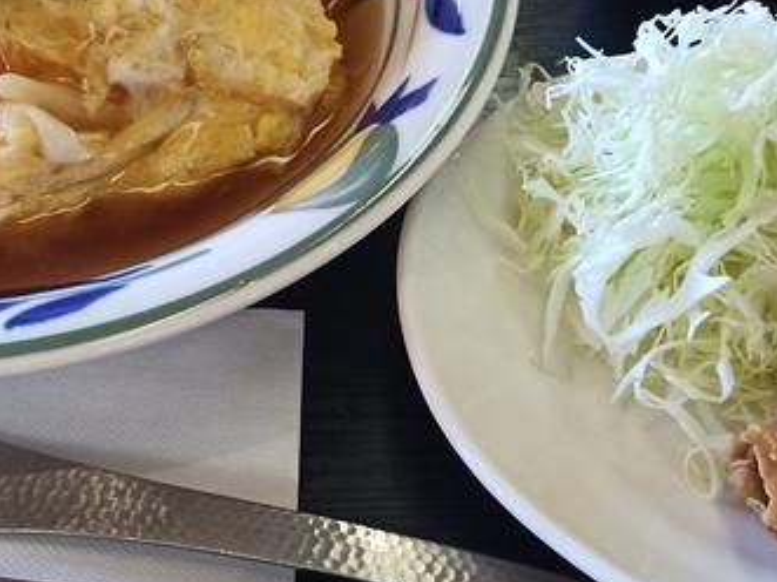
Depth of the shredded cabbage from the viewer? Answer in a sentence. -> The camera's distance to the shredded cabbage comes out to 347 mm.
